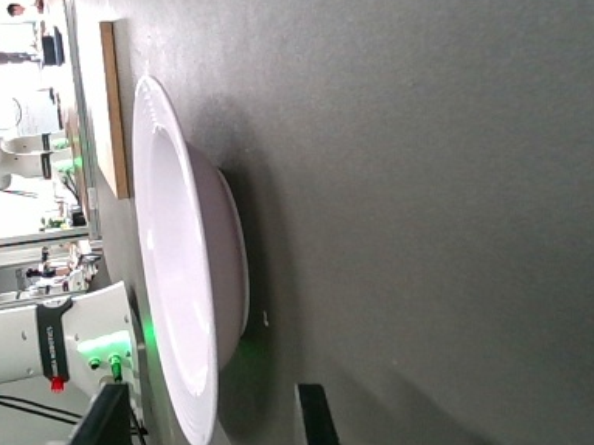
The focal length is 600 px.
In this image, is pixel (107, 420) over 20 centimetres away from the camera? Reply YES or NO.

NO

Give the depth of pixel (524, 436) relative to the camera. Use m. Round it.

Approximately 0.14 metres

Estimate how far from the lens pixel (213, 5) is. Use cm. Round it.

Approximately 32 centimetres

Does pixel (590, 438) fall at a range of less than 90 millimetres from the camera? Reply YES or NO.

NO

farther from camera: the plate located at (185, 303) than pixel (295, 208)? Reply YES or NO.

YES

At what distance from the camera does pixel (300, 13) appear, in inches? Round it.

Approximately 9 inches

